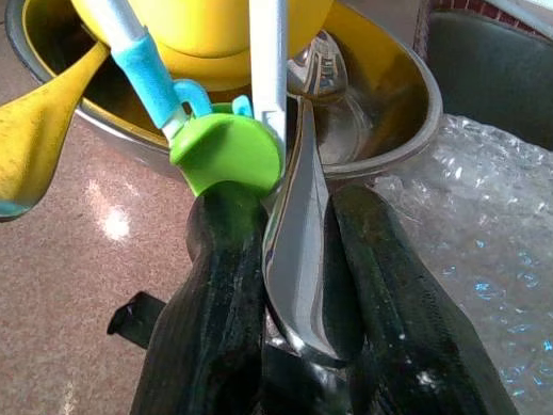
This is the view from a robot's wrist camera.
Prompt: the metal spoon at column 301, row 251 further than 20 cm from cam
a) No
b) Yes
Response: a)

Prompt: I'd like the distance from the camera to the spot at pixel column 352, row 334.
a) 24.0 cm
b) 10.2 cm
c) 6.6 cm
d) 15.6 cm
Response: c)

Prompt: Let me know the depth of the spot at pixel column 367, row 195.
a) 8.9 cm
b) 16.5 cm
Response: a)

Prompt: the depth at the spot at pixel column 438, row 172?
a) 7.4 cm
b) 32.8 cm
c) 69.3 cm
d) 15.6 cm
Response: d)

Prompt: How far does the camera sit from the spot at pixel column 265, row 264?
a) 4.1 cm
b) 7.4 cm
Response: b)

